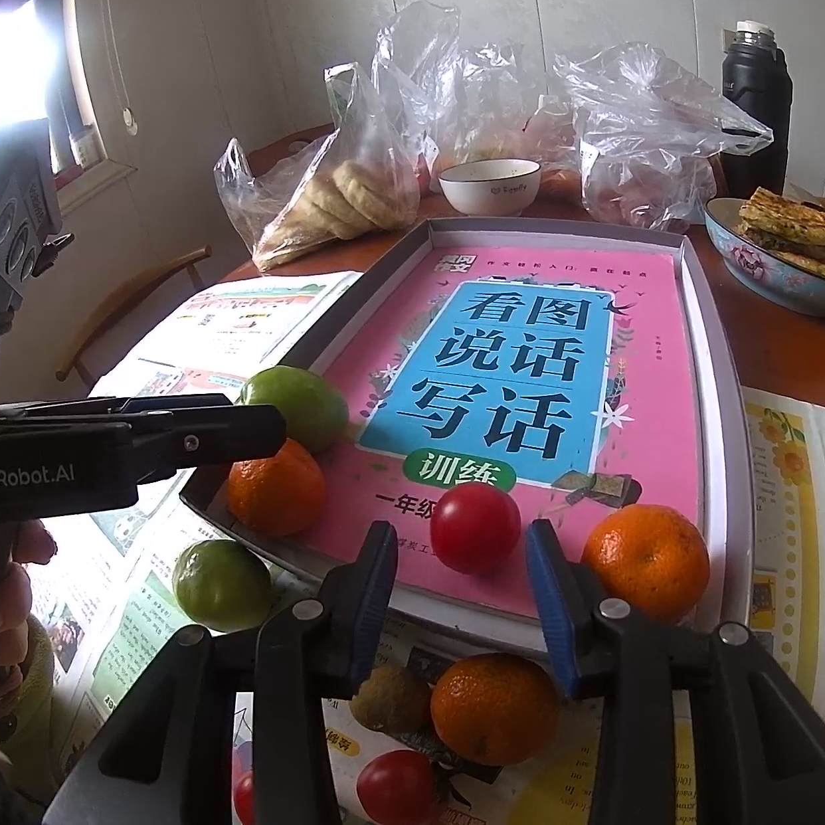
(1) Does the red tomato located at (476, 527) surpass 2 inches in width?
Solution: No
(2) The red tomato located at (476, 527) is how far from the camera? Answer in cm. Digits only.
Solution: 13.1
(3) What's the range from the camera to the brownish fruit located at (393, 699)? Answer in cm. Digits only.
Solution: 10.6
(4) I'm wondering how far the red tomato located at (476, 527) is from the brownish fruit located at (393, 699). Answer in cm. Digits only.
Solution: 6.4
